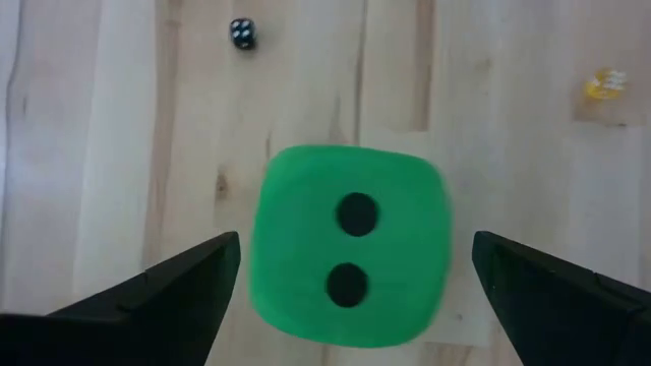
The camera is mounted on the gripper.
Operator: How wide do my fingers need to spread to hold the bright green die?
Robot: about 7.6 centimeters
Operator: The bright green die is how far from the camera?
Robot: about 12.5 centimeters
